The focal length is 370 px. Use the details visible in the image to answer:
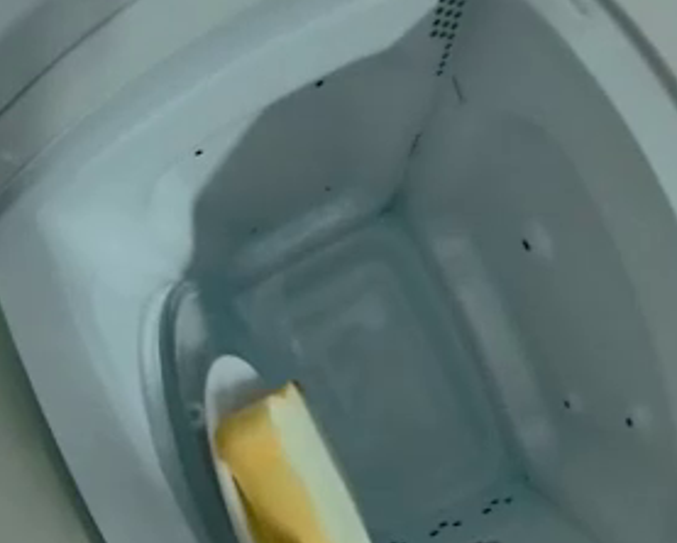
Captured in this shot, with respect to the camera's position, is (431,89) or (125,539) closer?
(125,539)

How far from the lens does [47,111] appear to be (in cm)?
8.4

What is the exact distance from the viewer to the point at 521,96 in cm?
14.3

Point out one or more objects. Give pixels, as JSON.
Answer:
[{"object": "pale plate", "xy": [226, 404]}]

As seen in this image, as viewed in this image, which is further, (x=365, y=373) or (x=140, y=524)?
(x=365, y=373)

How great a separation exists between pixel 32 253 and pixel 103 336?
0.038 m

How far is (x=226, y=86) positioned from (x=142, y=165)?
0.126ft

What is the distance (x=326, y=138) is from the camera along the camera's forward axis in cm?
21.3

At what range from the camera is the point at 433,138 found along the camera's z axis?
9.10 inches

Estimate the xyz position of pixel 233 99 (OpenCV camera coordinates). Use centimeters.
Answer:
(-3.2, -5.8, 11.9)

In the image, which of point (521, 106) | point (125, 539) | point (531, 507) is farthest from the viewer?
point (531, 507)

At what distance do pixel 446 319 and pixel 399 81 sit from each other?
0.230 metres

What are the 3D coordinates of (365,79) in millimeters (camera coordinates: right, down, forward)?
(14, -85, 167)

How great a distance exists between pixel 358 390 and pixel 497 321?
0.452 feet

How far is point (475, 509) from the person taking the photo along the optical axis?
30.1cm

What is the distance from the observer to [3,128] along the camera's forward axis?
7.7 cm

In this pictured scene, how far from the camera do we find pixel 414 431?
0.335m

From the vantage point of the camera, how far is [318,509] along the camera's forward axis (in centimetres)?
9.8
